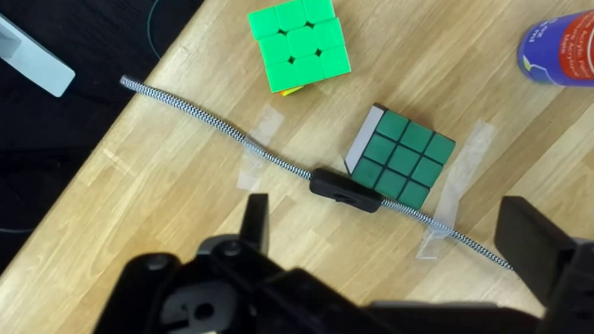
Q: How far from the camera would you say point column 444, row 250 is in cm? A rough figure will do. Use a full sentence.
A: Seen from the camera, point column 444, row 250 lies at a depth of 36 centimeters.
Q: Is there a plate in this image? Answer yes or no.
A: No
